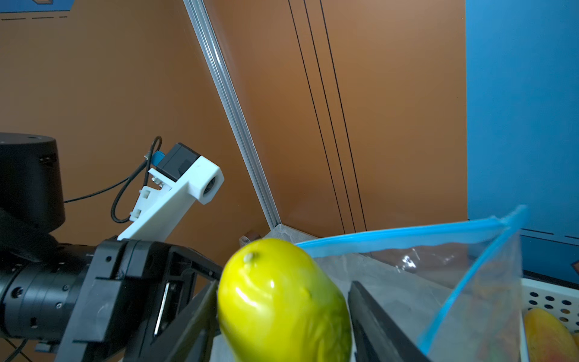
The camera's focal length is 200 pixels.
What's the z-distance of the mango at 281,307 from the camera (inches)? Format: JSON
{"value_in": 2.9}

